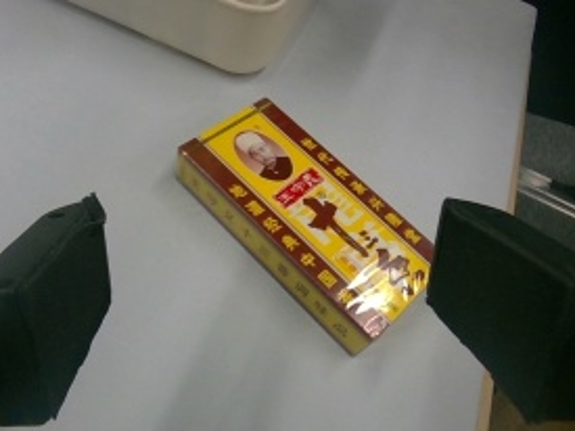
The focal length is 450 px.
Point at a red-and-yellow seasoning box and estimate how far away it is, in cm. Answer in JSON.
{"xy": [323, 231], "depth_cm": 19.6}
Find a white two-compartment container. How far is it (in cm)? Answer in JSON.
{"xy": [233, 32], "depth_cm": 23.9}
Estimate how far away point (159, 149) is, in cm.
23.3
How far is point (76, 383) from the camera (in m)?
0.17
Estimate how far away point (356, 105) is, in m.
0.28
